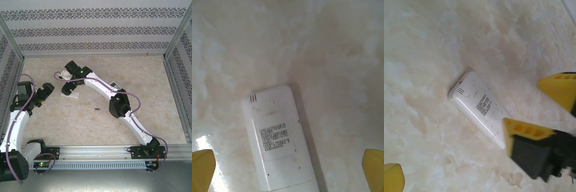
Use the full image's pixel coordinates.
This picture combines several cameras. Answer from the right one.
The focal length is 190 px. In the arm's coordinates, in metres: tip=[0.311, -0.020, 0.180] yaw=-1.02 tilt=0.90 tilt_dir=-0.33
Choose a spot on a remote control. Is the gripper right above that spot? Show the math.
Remote control: pixel (481, 107)
Going straight down, the gripper lands at: (392, 141)
Gap right in the image ≈ 0.110 m
Gap up in the image ≈ 0.042 m
Image right, in the arm's axes = (cos(yaw), sin(yaw)) = (cos(-1.02), sin(-1.02)) = (0.523, -0.852)
Image up, in the arm's axes = (-sin(yaw), cos(yaw)) = (0.852, 0.523)
Move = gap right × image right + gap up × image up = 0.110 × (0.523, -0.852) + 0.042 × (0.852, 0.523) = (0.093, -0.072) m
Goal = tip + move = (0.311, -0.020) + (0.093, -0.072) = (0.404, -0.092) m
Distance to move = √(0.093² + (-0.072)²) = 0.118 m
Lined up (within 0.02 m)? 0.118 ≥ 0.02, so no
